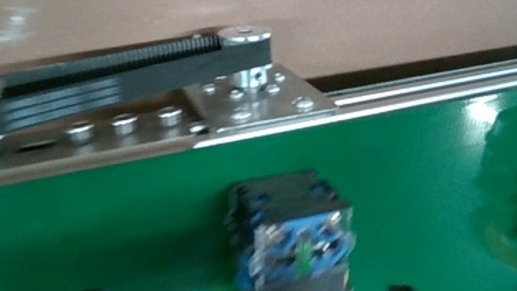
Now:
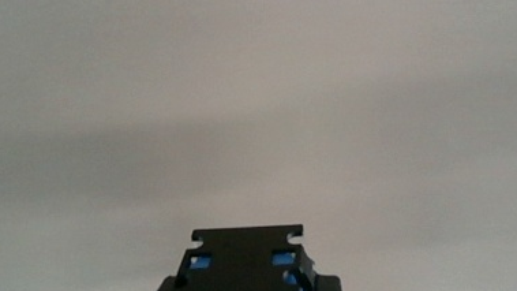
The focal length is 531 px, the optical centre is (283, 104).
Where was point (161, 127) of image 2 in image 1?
out of view
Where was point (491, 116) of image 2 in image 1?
out of view
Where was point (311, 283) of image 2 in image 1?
on the gripper
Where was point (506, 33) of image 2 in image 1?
out of view
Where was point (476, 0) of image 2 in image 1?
out of view
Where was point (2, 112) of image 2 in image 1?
out of view
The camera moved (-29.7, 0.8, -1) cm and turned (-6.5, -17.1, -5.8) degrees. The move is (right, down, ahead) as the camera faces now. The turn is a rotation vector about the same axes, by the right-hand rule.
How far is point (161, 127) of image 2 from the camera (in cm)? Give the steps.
Same point in image 1: out of view, so can't triangulate
Depth by eye ≈ 24.6 cm
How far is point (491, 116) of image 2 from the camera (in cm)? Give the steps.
Same point in image 1: out of view, so can't triangulate
Depth by eye ≈ 25.8 cm
